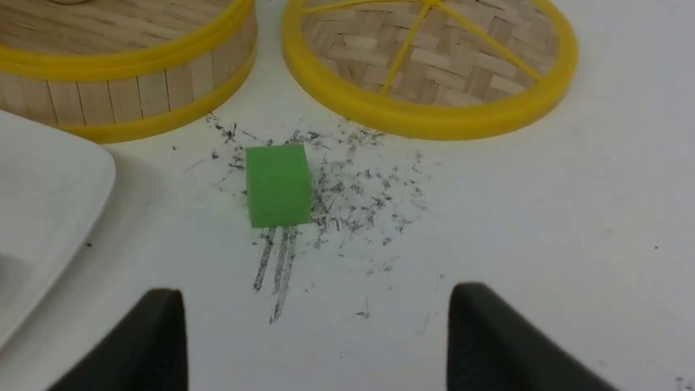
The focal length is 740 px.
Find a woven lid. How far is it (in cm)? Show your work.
Position in the image: (431, 46)
Endpoints: (283, 21), (573, 73)
Apparent size = √((573 - 283)² + (73 - 21)²) = 295 px
True size ≈ 21.3 cm
Distance from the camera = focal length · true size / apparent size = 740 · 21.3 / 295 = 53.4 cm
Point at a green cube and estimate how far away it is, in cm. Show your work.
Position in the image: (279, 169)
Endpoints: (277, 146), (281, 226)
Apparent size = √((281 - 277)² + (226 - 146)²) = 80 px
True size ≈ 4.7 cm
Distance from the camera = focal length · true size / apparent size = 740 · 4.7 / 80 = 43.5 cm
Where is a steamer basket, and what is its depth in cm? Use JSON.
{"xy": [115, 66], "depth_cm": 45.3}
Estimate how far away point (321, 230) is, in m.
0.440
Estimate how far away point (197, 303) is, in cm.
40.0
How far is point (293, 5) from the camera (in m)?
0.583
